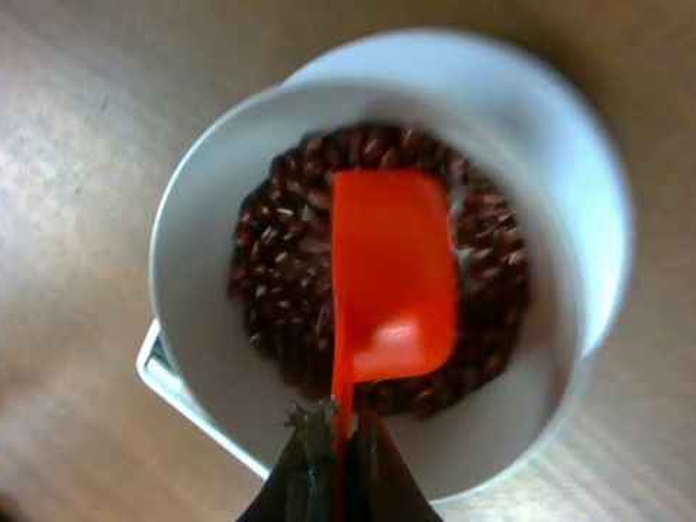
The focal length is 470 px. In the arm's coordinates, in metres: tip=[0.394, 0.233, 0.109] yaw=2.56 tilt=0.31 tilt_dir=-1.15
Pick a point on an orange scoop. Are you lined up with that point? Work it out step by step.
Orange scoop: pixel (393, 266)
Where the gripper would land: (422, 273)
Offset right in the image ≈ 0.003 m
Offset up in the image ≈ 0.028 m
Image right, in the arm's axes = (cos(yaw), sin(yaw)) = (cos(2.56), sin(2.56)) = (-0.836, 0.549)
Image up, in the arm's axes = (-sin(yaw), cos(yaw)) = (-0.549, -0.836)
Move = offset right · image right + offset up · image up = 0.003 · (-0.836, 0.549) + 0.028 · (-0.549, -0.836) = (-0.018, -0.022) m
Goal = tip + move = (0.394, 0.233) + (-0.018, -0.022) = (0.376, 0.211) m
Length of the move = √((-0.018)² + (-0.022)²) = 0.028 m
Lined up (within 0.02 m)? 0.028 ≥ 0.02, so no
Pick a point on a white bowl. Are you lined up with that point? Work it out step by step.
White bowl: pixel (461, 447)
Where the gripper would land: (422, 273)
Offset right in the image ≈ 0.022 m
Offset up in the image ≈ -0.031 m
Image right, in the arm's axes = (cos(yaw), sin(yaw)) = (cos(2.56), sin(2.56)) = (-0.836, 0.549)
Image up, in the arm's axes = (-sin(yaw), cos(yaw)) = (-0.549, -0.836)
Move = offset right · image right + offset up · image up = 0.022 · (-0.836, 0.549) + (-0.031) · (-0.549, -0.836) = (-0.001, 0.038) m
Goal = tip + move = (0.394, 0.233) + (-0.001, 0.038) = (0.393, 0.271) m
Length of the move = √((-0.001)² + 0.038²) = 0.038 m
Lined up (within 0.02 m)? 0.038 ≥ 0.02, so no
